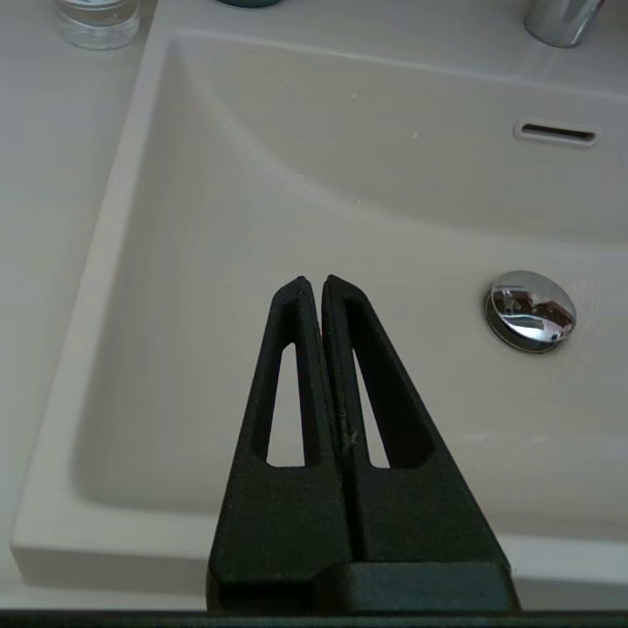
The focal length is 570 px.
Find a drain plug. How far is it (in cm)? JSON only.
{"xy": [530, 309], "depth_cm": 43.7}
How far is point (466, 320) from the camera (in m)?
0.440
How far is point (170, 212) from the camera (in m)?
0.355
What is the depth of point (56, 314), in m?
0.337
